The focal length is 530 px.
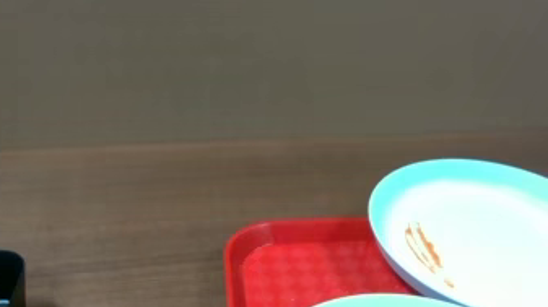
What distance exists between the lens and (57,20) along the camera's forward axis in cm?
52.8

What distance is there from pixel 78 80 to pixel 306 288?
342 mm

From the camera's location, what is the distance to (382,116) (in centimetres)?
64.3

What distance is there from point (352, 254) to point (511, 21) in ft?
1.167

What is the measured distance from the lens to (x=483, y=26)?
0.618 meters

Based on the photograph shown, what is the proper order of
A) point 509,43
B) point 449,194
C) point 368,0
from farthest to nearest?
1. point 509,43
2. point 368,0
3. point 449,194

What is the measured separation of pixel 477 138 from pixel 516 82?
0.078m

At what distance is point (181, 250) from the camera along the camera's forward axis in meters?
0.420

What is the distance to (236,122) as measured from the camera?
2.010 feet

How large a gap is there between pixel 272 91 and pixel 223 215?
0.185 m

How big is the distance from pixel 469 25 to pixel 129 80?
1.225ft

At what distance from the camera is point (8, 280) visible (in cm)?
34.1

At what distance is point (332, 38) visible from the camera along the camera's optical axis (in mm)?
592

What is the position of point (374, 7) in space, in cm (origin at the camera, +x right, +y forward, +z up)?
(10.3, 58.6, 15.2)

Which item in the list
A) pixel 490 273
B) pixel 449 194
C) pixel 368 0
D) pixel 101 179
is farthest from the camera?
pixel 368 0

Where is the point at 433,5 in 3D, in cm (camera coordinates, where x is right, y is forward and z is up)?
(16.6, 59.7, 15.5)

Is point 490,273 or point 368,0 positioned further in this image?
point 368,0

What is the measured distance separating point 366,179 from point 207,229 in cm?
18.3

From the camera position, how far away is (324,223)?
0.439 m

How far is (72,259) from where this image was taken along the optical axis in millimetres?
403

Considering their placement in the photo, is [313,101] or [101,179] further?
[313,101]

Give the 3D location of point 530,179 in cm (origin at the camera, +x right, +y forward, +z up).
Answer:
(21.6, 47.4, -2.3)

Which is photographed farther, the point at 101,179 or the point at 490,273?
the point at 101,179
